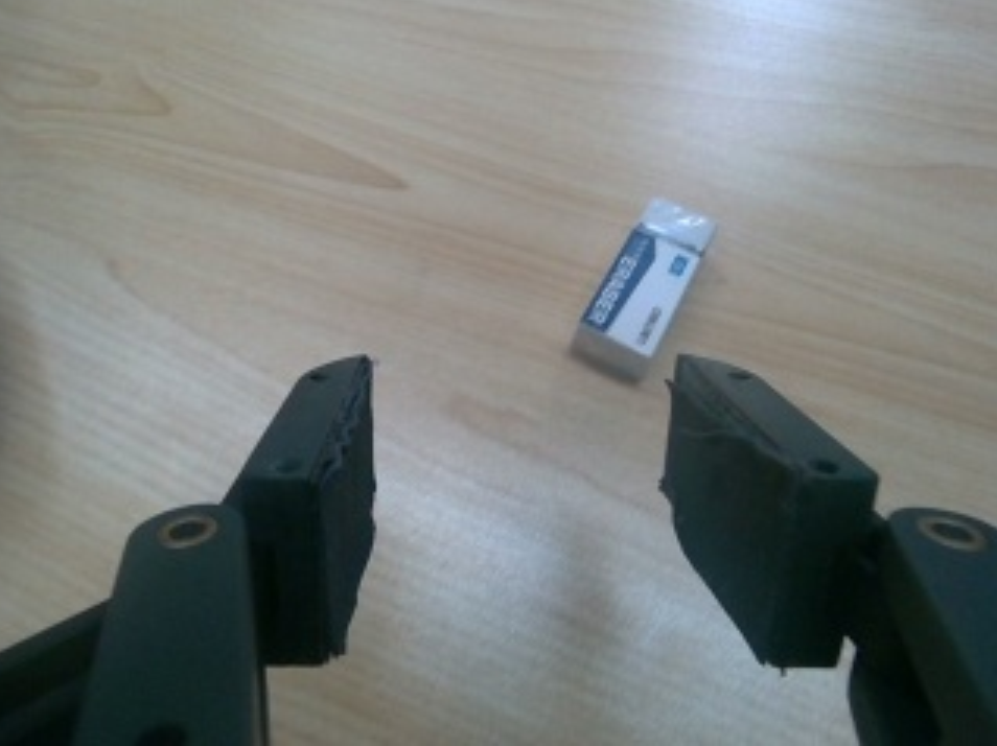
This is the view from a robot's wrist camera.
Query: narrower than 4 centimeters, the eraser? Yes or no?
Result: Yes.
